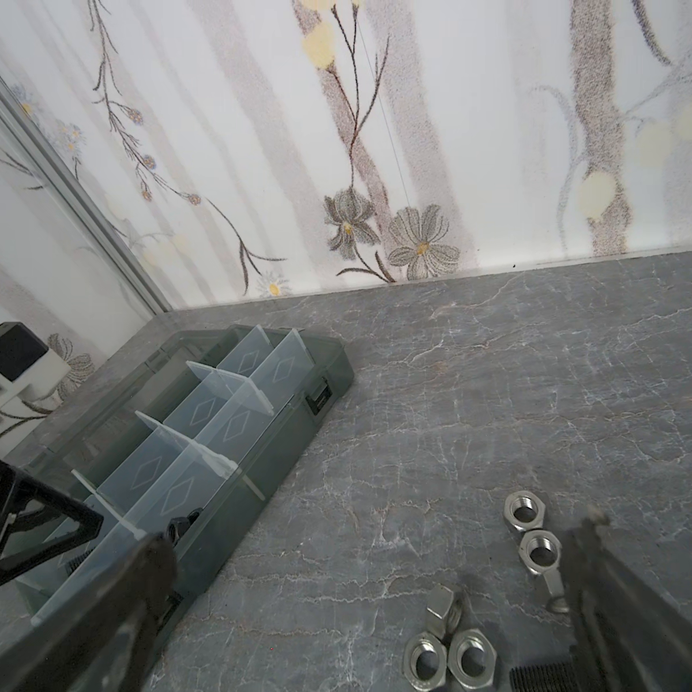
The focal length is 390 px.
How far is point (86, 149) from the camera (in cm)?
63.1
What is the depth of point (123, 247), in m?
0.74
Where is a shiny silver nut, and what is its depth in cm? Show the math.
Pixel: (426, 654)
Endpoints: (402, 662), (446, 662)
Size in the image = 446 - 402 = 44 px
True size ≈ 2.4 cm
Depth = focal length * true size / size in the image = 390 * 2.4 / 44 = 21.3 cm
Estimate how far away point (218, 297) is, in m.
0.74
